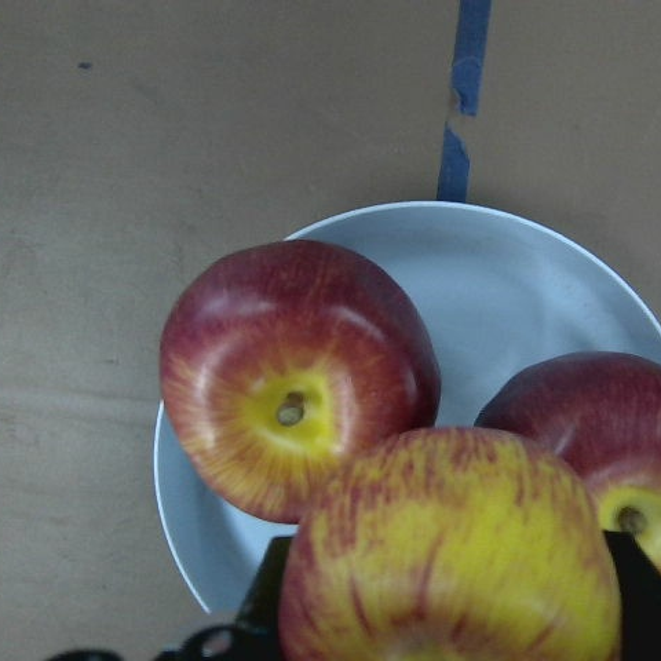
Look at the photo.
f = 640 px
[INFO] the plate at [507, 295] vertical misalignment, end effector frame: 6.5 cm up.
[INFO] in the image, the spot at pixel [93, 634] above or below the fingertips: Below.
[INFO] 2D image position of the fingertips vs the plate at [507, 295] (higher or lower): Lower.
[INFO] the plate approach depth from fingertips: 6.6 cm.
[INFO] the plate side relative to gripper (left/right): Right.
